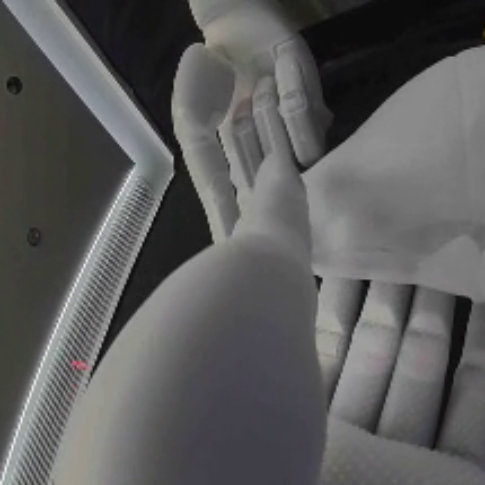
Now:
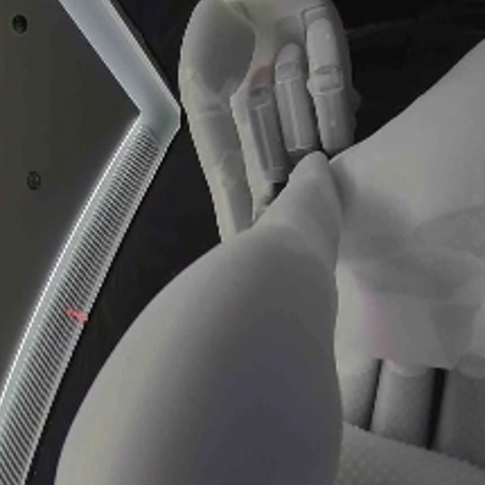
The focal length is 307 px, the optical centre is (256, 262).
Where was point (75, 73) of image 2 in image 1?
[70, 130]
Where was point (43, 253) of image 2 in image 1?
[46, 308]
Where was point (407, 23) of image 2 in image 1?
[383, 48]
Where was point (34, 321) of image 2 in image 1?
[40, 375]
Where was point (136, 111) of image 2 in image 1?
[130, 163]
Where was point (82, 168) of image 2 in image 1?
[80, 222]
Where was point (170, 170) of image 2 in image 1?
[166, 218]
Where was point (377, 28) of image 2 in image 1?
[356, 57]
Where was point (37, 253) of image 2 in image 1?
[40, 308]
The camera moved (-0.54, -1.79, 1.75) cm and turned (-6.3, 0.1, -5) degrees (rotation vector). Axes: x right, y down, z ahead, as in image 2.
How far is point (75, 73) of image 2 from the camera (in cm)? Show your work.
In image 1: (70, 130)
Lens distortion: too large to triangulate
Depth ≈ 117.0 cm
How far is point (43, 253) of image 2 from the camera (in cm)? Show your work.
In image 1: (46, 308)
Lens distortion: too large to triangulate
Depth ≈ 116.8 cm
